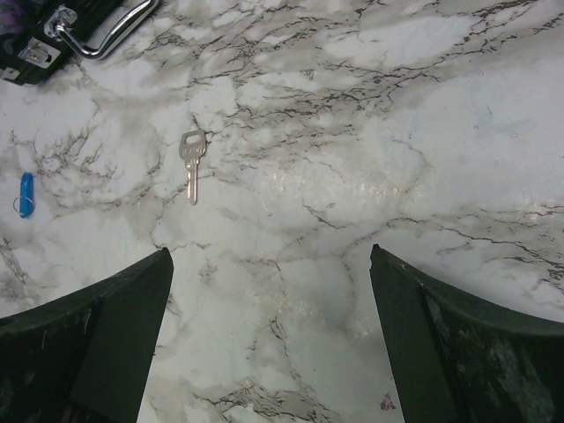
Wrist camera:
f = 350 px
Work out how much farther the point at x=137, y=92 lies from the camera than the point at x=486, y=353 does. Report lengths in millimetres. Just about 219 mm.
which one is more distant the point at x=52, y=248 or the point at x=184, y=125 The point at x=52, y=248 lies farther out.
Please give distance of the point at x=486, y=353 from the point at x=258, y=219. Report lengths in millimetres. 161 mm
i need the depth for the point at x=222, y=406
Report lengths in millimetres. I'd estimate 215 mm.
